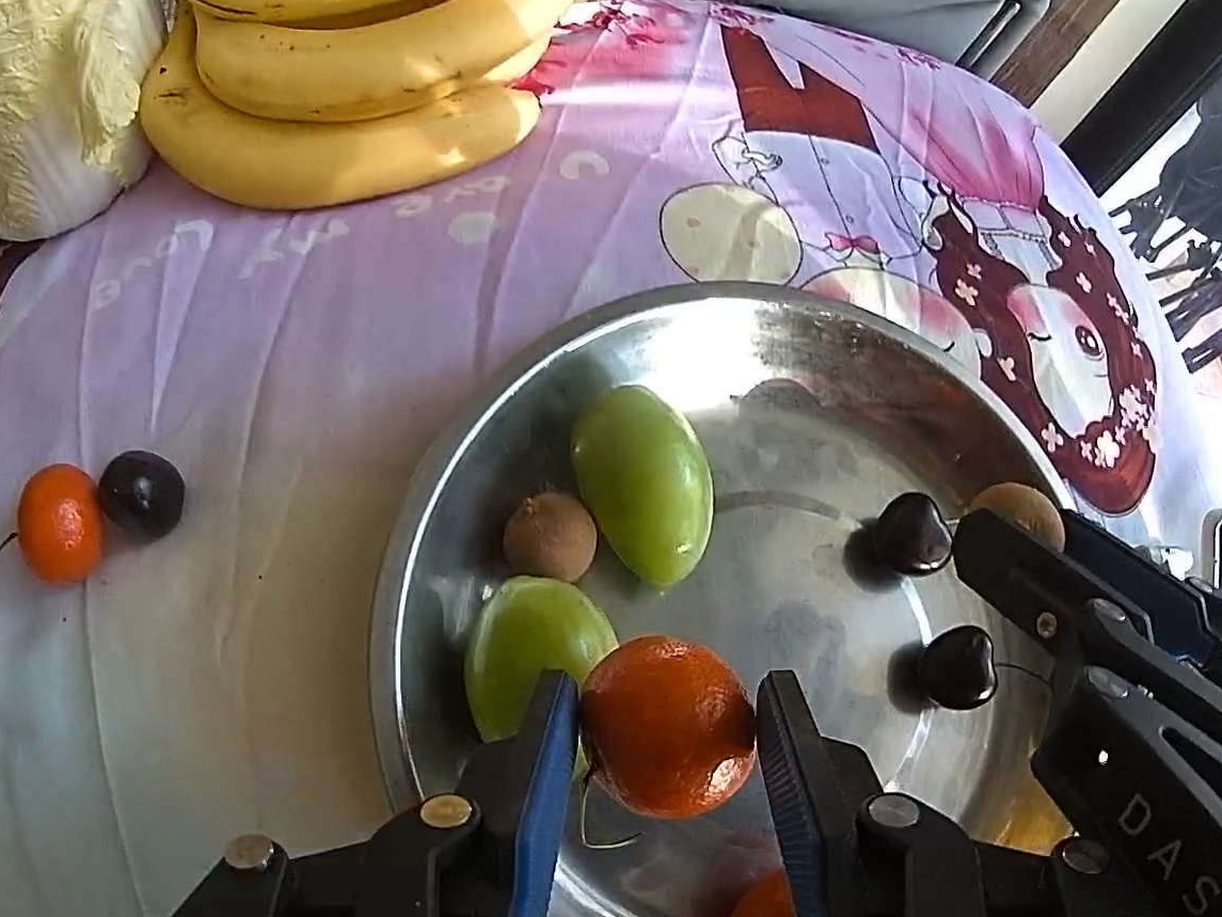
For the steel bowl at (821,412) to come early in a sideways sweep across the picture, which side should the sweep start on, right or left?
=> Right
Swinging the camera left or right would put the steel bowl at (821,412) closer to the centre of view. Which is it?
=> Right
